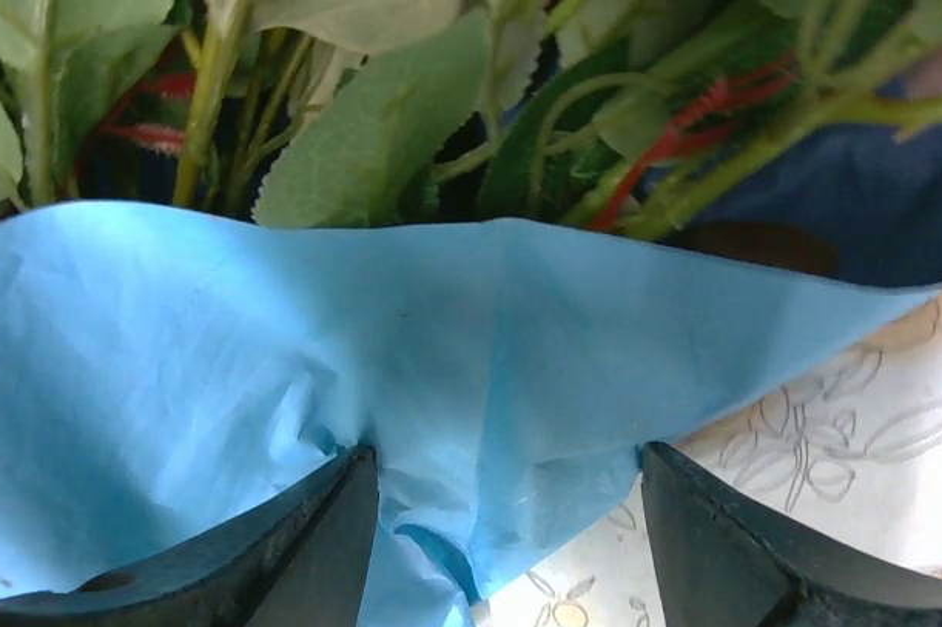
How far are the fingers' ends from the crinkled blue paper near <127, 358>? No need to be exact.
Approximately 9 cm
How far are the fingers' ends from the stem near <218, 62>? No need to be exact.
Approximately 11 cm
